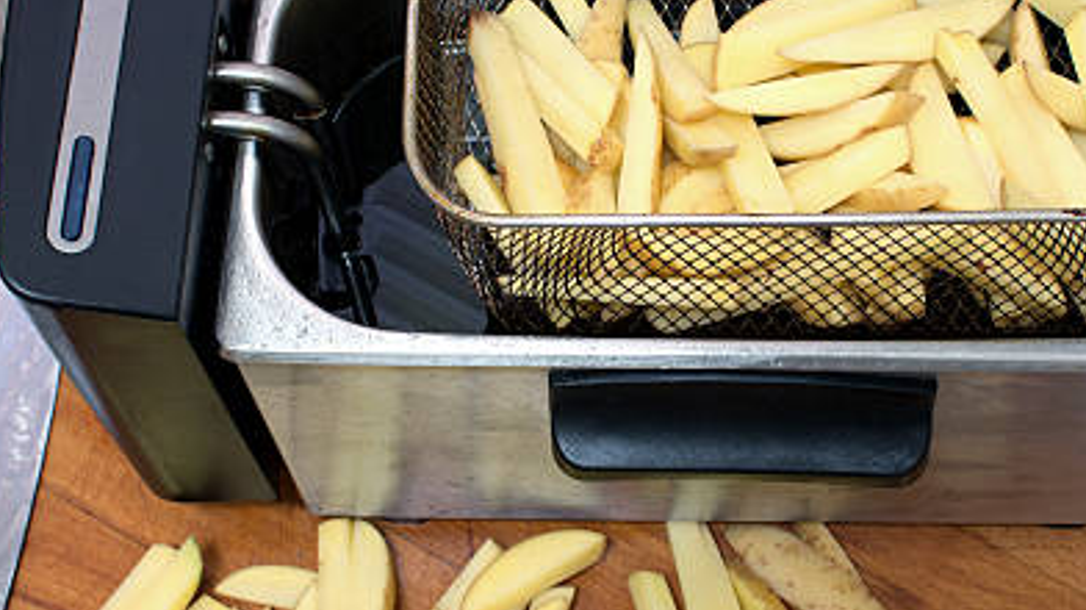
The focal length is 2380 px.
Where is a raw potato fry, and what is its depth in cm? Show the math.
Pixel: (904, 31)
Endpoints: (785, 56), (1009, 6)
Apparent size = sqrt((1009 - 785)^2 + (56 - 6)^2) = 230 px
True size ≈ 6.9 cm
Depth = focal length * true size / apparent size = 2380 * 6.9 / 230 = 71.4 cm
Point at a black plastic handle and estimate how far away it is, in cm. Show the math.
Pixel: (743, 425)
Endpoints: (552, 420), (929, 428)
Apparent size = sqrt((929 - 552)^2 + (428 - 420)^2) = 377 px
True size ≈ 11.0 cm
Depth = focal length * true size / apparent size = 2380 * 11.0 / 377 = 69.4 cm
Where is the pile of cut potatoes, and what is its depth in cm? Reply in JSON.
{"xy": [832, 92], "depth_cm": 70.8}
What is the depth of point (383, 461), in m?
0.74
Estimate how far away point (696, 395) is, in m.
0.69
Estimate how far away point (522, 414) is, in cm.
71.2
